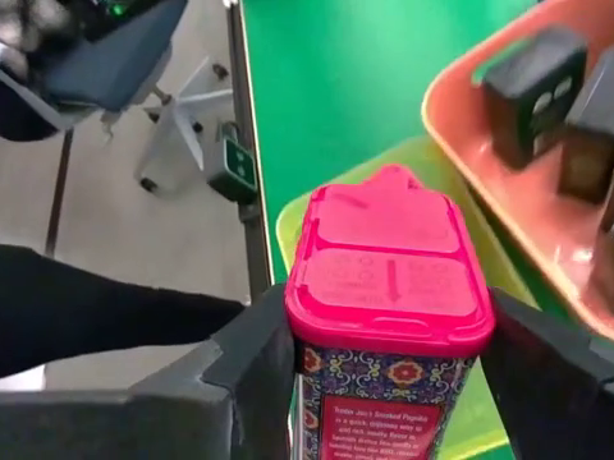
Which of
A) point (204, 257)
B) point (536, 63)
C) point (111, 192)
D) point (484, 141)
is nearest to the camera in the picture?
point (536, 63)

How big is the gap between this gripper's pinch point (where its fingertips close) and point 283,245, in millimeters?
201

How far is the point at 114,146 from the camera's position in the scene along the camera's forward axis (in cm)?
219.6

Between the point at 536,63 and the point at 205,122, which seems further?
the point at 205,122

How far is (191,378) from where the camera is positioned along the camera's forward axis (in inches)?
2.48

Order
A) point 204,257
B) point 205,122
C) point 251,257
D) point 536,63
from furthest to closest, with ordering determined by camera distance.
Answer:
1. point 205,122
2. point 204,257
3. point 251,257
4. point 536,63

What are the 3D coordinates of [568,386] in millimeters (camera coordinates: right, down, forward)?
(42, 25, 62)

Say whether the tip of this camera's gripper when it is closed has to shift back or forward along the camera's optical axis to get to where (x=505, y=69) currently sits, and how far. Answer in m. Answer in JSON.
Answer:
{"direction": "forward", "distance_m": 0.134}

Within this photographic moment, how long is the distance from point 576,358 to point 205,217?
1687mm

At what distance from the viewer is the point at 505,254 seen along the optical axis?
0.879 ft

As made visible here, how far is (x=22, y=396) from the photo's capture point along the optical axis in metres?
0.038

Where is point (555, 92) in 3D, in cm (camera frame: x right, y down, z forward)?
(15.4, -8.5, 24.1)

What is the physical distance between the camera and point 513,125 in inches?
9.95

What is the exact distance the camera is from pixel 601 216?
0.258 meters

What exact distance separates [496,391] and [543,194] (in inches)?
9.49

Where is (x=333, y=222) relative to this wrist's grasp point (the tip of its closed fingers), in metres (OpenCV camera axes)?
(-0.014, -0.021, 0.002)

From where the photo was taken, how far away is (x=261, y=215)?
1.331 feet

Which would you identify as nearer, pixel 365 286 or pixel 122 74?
pixel 365 286

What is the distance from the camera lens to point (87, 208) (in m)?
2.096

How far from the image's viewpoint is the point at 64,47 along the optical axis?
1411mm

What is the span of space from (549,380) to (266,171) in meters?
0.379

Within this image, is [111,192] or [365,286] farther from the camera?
[111,192]

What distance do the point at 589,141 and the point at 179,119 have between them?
176.9 cm

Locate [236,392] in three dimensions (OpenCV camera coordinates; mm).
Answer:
(-11, 25, 65)

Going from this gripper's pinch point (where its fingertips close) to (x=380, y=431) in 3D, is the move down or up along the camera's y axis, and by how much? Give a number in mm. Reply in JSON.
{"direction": "down", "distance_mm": 32}

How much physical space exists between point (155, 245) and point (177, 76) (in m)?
0.838

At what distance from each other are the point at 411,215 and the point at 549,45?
0.201 meters
